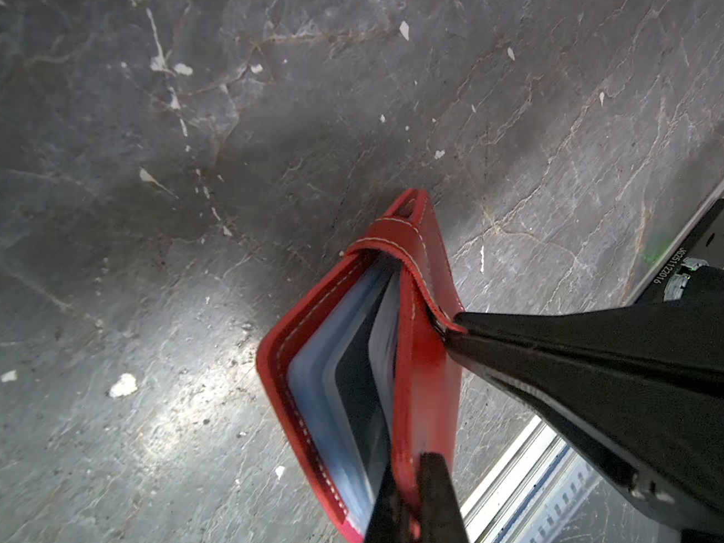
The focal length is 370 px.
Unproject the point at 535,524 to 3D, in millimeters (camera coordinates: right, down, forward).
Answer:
(143, 195, 289)

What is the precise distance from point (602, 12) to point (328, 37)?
0.164 metres

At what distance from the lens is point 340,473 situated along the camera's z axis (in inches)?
3.67

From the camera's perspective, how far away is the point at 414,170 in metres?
0.163

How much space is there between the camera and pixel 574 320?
0.307 feet

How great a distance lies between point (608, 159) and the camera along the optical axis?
220mm

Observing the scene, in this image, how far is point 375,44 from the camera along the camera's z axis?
0.143 m

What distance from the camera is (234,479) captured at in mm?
163

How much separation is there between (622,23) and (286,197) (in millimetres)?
217

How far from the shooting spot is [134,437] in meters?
0.142

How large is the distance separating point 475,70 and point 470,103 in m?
0.013

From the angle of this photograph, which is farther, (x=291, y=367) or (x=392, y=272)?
(x=392, y=272)

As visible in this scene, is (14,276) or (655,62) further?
(655,62)

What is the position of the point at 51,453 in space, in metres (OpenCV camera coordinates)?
(-0.096, 0.054, 0.134)

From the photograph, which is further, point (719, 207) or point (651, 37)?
point (719, 207)

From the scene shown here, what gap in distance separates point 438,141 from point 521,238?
3.08 inches

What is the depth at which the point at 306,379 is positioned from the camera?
8.9cm
